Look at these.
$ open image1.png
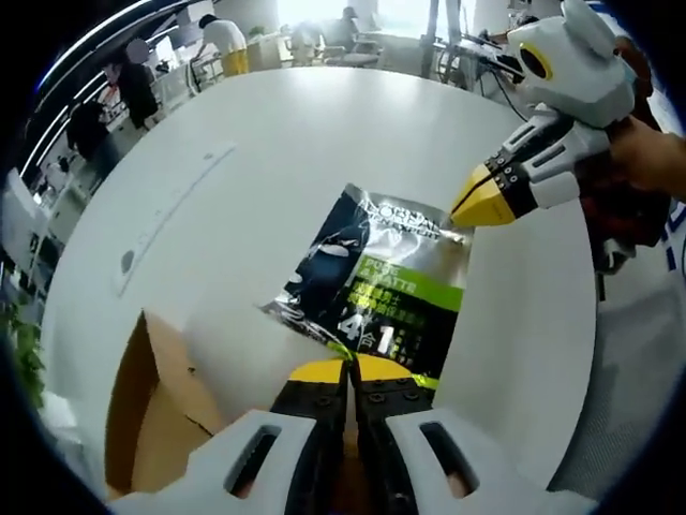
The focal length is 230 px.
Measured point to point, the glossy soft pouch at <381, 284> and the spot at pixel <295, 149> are 228 mm apart.
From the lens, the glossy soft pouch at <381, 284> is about 149 mm away.
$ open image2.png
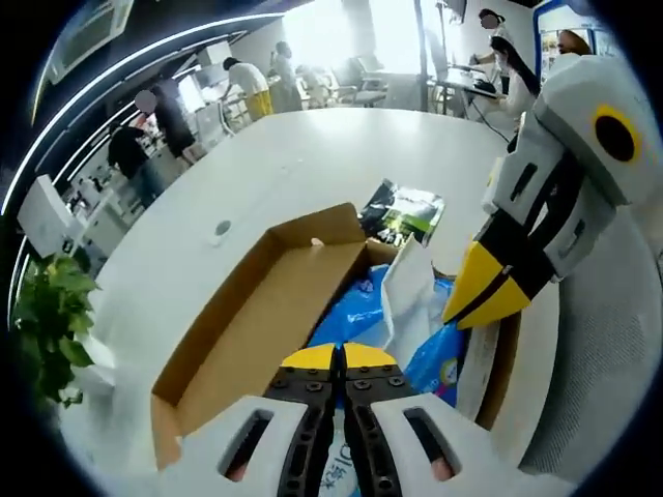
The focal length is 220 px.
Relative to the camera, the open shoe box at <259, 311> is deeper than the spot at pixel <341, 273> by 46 mm.
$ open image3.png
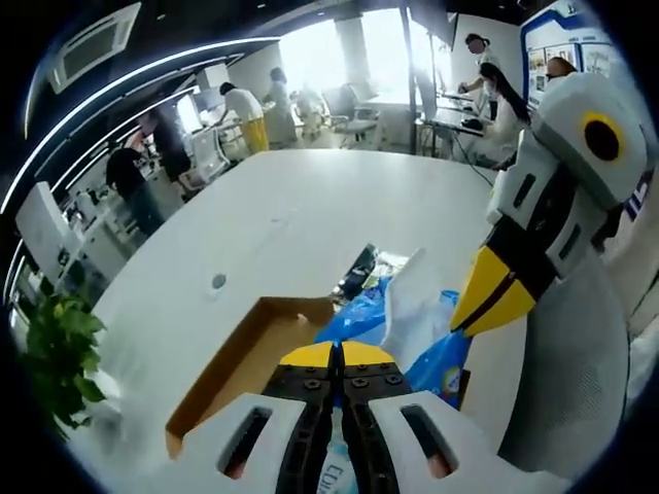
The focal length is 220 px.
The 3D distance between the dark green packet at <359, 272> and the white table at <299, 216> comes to 244 mm.
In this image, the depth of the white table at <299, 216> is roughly 547 mm.
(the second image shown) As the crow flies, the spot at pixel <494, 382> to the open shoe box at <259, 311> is 246 mm.
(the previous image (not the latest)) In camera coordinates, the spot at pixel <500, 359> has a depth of 124 mm.
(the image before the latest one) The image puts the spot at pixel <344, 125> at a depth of 626 mm.
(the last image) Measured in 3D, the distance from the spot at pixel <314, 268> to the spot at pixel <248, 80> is 6022 mm.
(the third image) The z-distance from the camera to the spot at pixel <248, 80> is 4042 mm.
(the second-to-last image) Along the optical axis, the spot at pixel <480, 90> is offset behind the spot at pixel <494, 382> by 425 mm.
